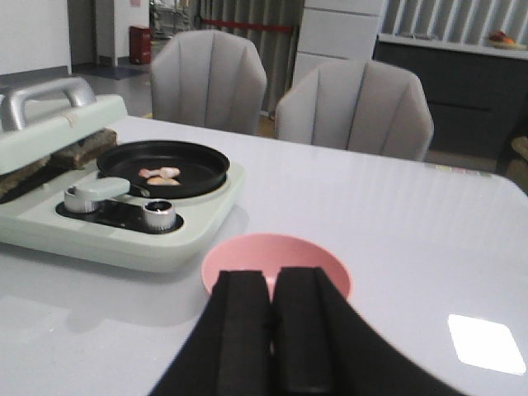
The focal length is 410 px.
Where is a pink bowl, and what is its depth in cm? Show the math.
Position in the image: (261, 252)
Endpoints: (203, 262), (344, 267)
Apparent size = sqrt((344 - 203)^2 + (267 - 262)^2) = 141 px
Actual size: about 12.9 cm
Distance = focal length * actual size / apparent size = 410 * 12.9 / 141 = 37.5 cm
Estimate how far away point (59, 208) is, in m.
0.417
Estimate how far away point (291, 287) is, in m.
0.101
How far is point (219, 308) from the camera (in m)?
0.092
